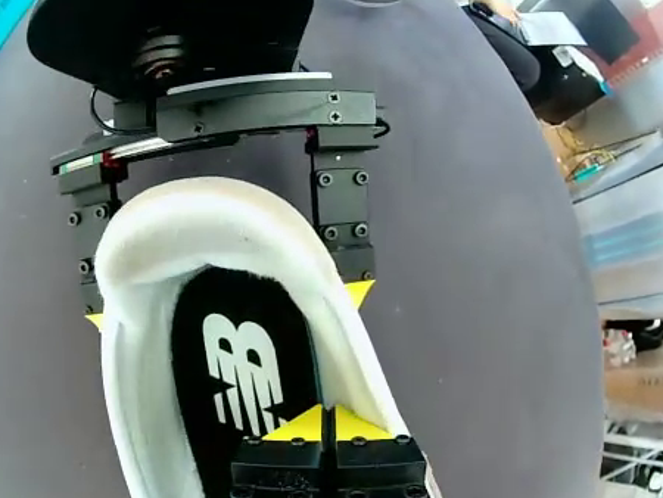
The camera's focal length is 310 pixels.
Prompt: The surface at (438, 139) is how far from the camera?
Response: About 23 cm.

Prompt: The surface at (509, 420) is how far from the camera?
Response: About 18 cm.

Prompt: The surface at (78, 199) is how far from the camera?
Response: About 9 cm.

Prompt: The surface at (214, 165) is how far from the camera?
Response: About 17 cm.

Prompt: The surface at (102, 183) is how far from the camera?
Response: About 10 cm.

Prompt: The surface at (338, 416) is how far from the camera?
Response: About 9 cm.

